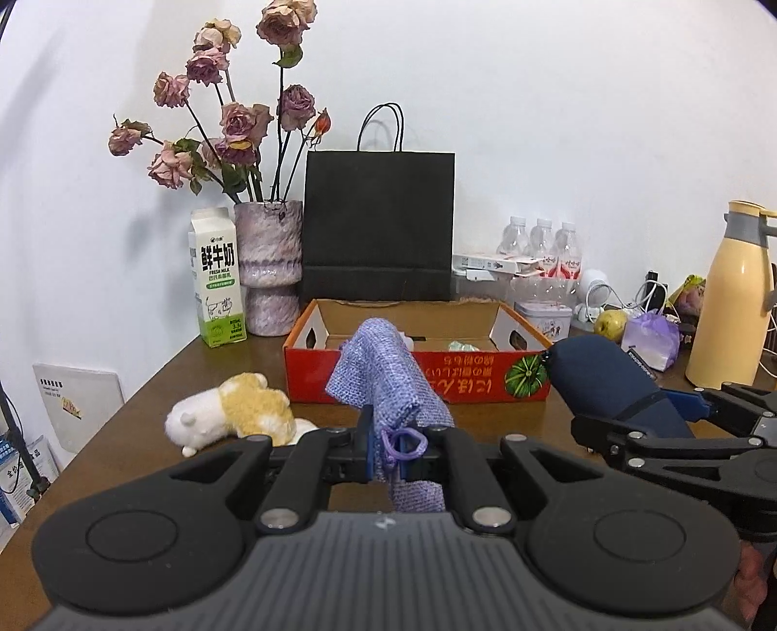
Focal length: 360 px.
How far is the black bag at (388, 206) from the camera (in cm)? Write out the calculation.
True size ≈ 25.0 cm
Edges: (303, 206), (453, 206)
Apparent size = 453 - 303 = 150 px
Depth = focal length · true size / apparent size = 360 · 25.0 / 150 = 60.0 cm
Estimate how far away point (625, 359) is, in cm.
18.8
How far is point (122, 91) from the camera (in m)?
0.549
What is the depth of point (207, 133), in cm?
60.8
